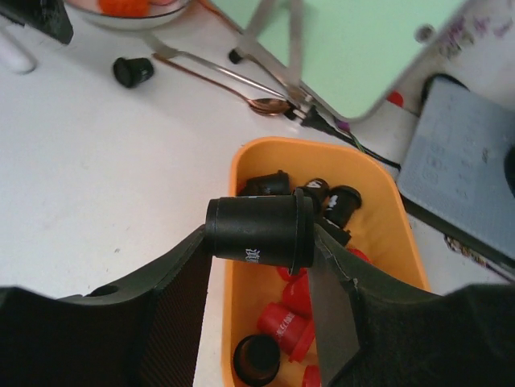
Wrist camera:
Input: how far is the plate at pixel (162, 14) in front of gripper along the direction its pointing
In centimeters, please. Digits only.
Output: 40.1
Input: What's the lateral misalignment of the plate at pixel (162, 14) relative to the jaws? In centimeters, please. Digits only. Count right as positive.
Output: -13.4
